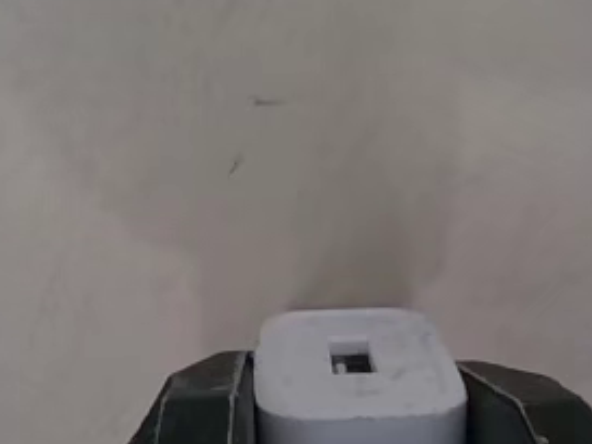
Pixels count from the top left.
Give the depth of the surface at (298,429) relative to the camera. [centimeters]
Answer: 8.1 cm
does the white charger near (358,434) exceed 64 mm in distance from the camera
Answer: Yes
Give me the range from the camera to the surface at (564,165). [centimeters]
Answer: 10.8 cm
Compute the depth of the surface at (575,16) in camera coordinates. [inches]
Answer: 4.1 in
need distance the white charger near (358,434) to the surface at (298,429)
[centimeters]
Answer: 0.6 cm
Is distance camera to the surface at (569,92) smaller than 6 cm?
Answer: No
